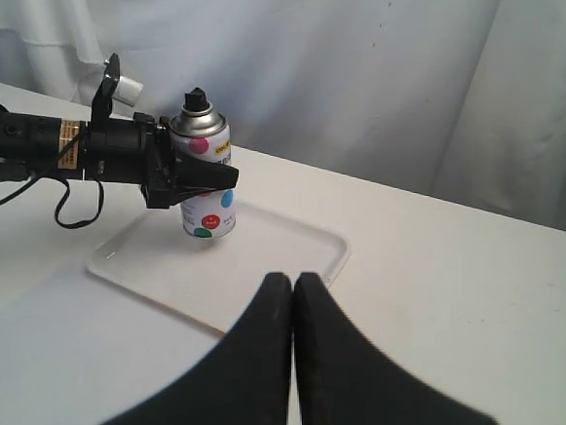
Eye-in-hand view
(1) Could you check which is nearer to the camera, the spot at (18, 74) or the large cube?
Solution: I don't see any large cube in this image.
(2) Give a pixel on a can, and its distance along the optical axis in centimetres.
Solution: (208, 215), 50 cm
